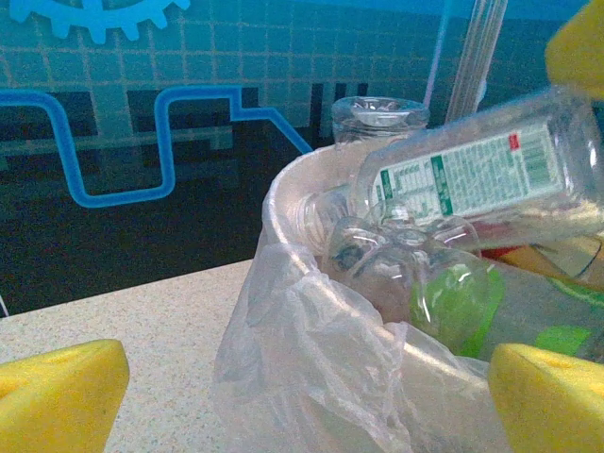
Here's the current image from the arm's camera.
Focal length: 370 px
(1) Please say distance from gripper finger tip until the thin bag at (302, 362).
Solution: Around 0.9 in to the thin bag at (302, 362).
